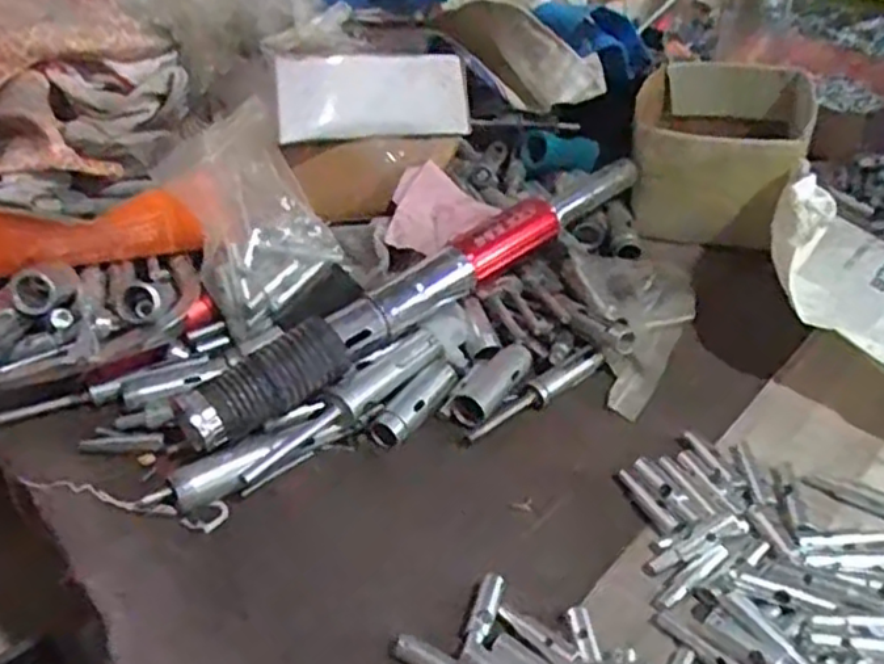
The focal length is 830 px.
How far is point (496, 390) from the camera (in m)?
0.531
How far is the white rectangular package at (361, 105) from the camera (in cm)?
62.5
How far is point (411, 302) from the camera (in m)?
0.546
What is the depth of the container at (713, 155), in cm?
69.8
